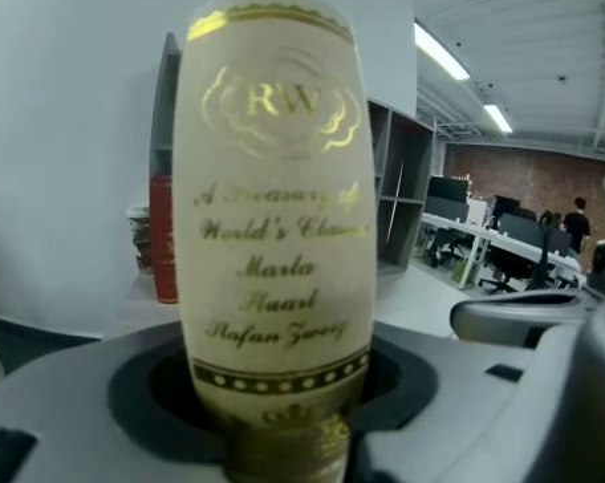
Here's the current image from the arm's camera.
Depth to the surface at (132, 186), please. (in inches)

15.5 in

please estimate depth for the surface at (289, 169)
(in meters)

0.045 m

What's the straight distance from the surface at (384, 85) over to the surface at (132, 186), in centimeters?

92.3 cm

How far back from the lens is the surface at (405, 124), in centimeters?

59.2 cm

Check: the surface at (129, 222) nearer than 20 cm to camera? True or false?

false

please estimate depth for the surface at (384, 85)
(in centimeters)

62.0 cm

